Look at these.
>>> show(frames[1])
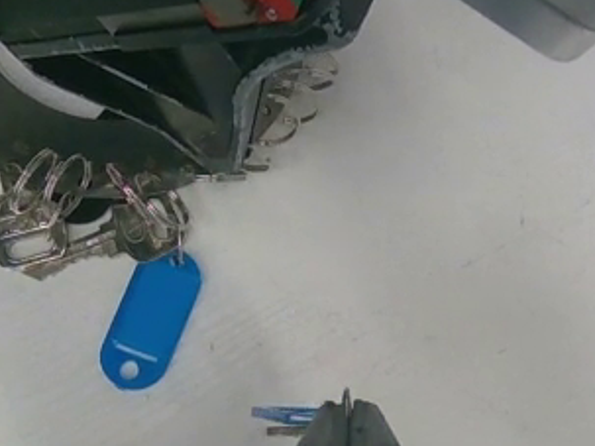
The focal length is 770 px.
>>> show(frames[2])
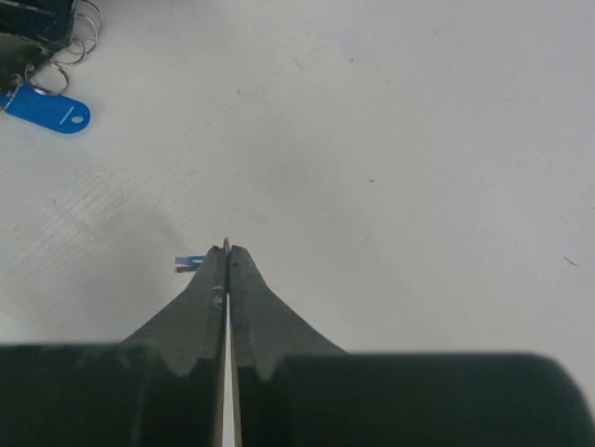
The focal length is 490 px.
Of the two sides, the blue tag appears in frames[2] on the left.
